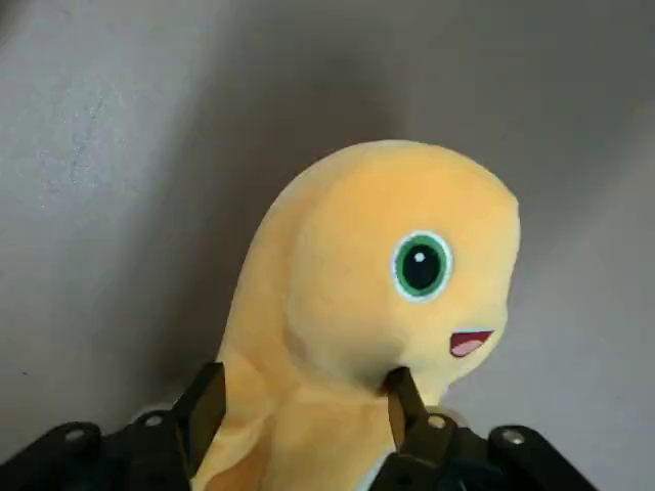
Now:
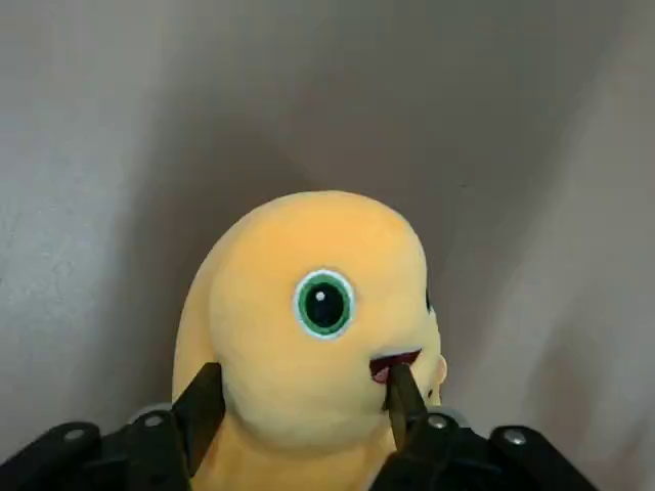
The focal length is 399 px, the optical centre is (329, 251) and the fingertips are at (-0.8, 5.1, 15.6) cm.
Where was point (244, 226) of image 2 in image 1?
[345, 164]
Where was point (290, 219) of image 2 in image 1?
[399, 170]
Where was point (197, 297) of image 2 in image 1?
[281, 224]
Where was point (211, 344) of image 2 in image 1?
[289, 278]
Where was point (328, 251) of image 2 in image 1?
[436, 213]
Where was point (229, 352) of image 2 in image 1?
[312, 292]
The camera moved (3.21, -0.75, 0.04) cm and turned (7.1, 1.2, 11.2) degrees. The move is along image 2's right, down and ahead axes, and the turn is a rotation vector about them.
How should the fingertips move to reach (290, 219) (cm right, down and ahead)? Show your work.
Same point in image 1: (399, 170)
Lens distortion: small
Without the rotation = (399, 170) rotated by (-7.1, -1.2, -11.2) degrees = (377, 209)
Parallax in x = 377 - 290 = 87 px
Pixels from centre = 377 - 329 = 48 px
Depth = (focal length × move right - pixels from centre × move ahead) / parallax = (399 × 3.21 - 48 × 0.04) / 87 = (1280.79 - 1.92) / 87 = 1278.87 / 87 = 14.7 cm
Right of the camera = (x - centre x) × depth / focal length = (290 - 329) × 14.7 / 399 = -1.4 cm
Down from the camera = (y - centre y) × depth / focal length = (219 - 251) × 14.7 / 399 = -1.2 cm
From the fingertips = (right, down, depth) - fingertips = (-1.4, -1.2, 14.7) - (-0.8, 5.1, 15.6) = (-0.6, -6.3, -0.9) cm
Between the fingers? no
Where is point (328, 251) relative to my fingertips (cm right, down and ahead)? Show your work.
Same point in image 1: (436, 213)
Lens distortion: small
Without the rotation = (436, 213) rotated by (-7.1, -1.2, -11.2) degrees = (422, 243)
Parallax in x = 422 - 328 = 94 px
Pixels from centre = 422 - 329 = 93 px
Depth = (focal length × move right - pixels from centre × move ahead) / parallax = (399 × 3.21 - 93 × 0.04) / 94 = (1280.79 - 3.72) / 94 = 1277.07 / 94 = 13.6 cm
Right of the camera = (x - centre x) × depth / focal length = (328 - 329) × 13.6 / 399 = 0.0 cm
Down from the camera = (y - centre y) × depth / focal length = (251 - 251) × 13.6 / 399 = 0.0 cm
From the fingertips = (right, down, depth) - fingertips = (0.0, 0.0, 13.6) - (-0.8, 5.1, 15.6) = (0.8, -5.1, -2.0) cm
Between the fingers? no
